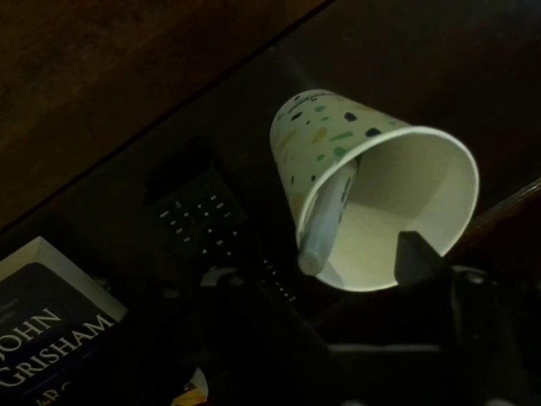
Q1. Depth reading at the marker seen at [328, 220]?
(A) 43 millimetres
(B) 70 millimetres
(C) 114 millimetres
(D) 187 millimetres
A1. (D)

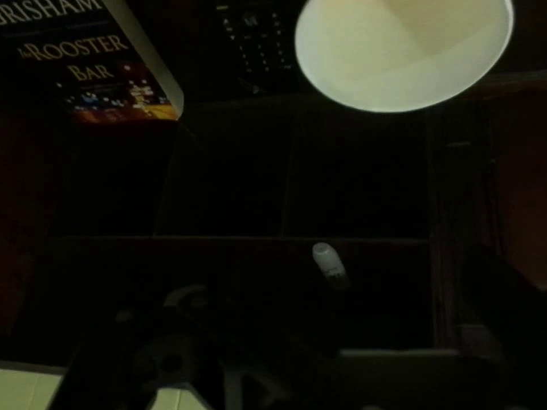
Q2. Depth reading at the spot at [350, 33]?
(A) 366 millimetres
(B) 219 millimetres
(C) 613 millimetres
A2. (B)

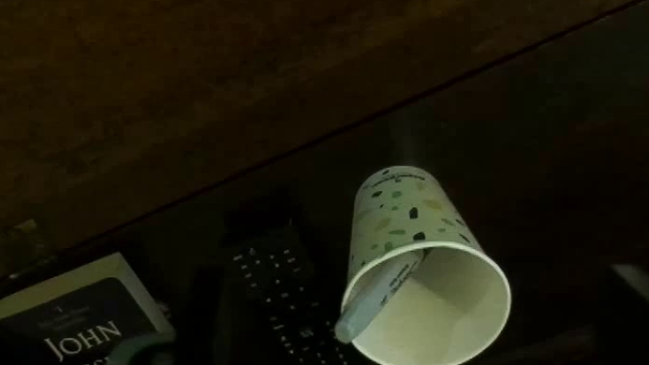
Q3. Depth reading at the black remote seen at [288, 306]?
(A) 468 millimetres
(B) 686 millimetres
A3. (A)

